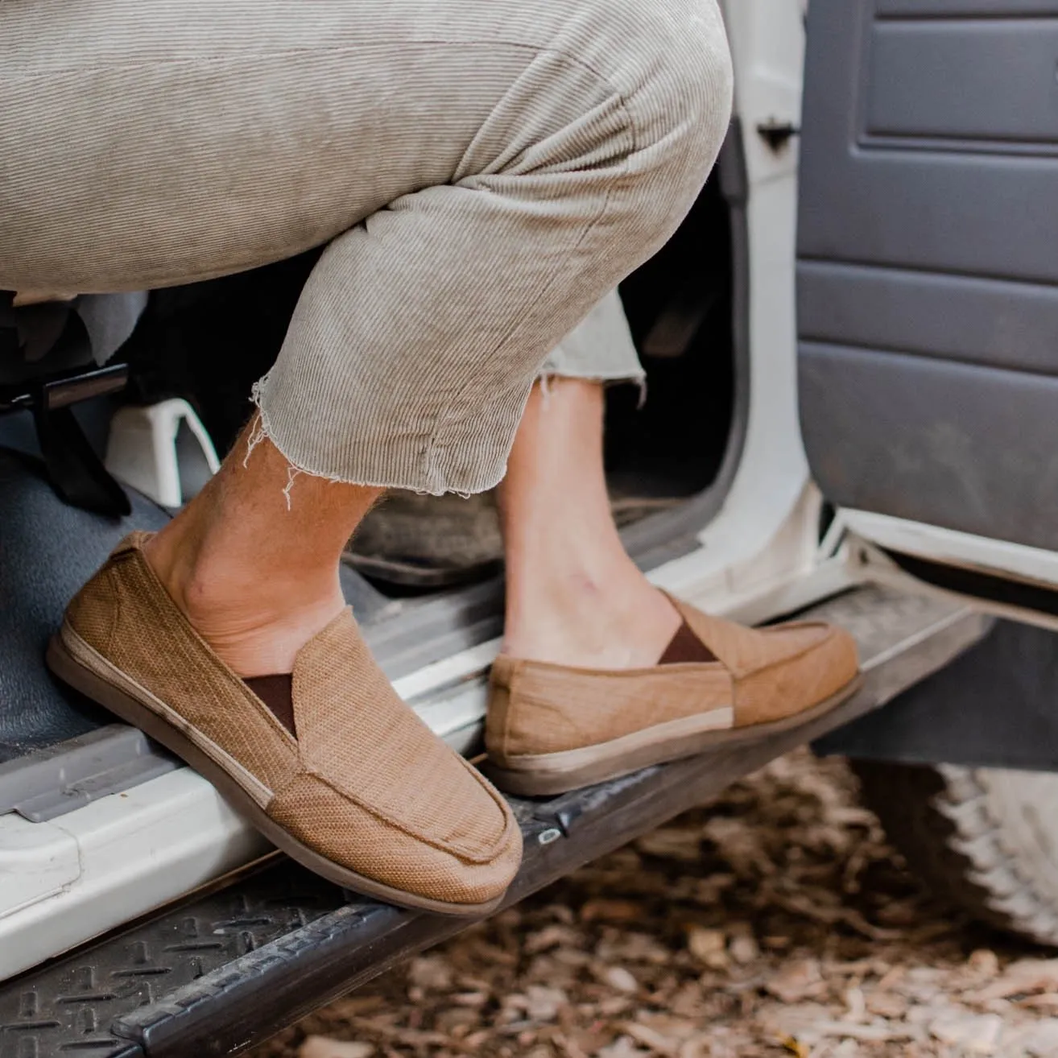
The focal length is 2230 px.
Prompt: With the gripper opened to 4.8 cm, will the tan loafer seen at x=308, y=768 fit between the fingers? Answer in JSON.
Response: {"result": false}

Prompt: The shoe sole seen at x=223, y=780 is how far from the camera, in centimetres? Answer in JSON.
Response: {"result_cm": 116.1}

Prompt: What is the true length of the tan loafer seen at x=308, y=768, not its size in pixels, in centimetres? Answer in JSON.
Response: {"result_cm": 26.9}

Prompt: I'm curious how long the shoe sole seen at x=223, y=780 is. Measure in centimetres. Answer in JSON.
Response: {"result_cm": 26.9}

